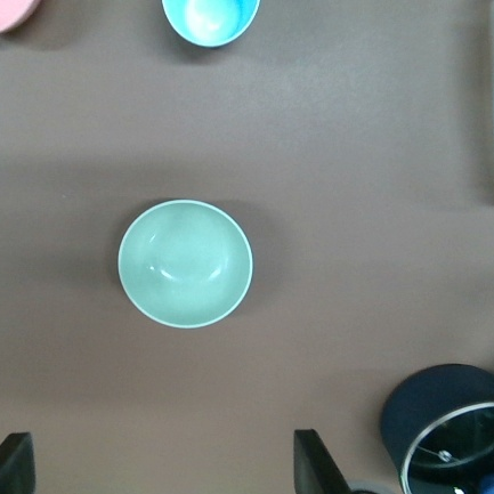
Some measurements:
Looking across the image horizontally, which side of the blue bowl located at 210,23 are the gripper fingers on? left
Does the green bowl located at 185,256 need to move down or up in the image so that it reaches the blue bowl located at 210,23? up
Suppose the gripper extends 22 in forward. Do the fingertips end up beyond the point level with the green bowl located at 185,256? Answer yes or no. yes
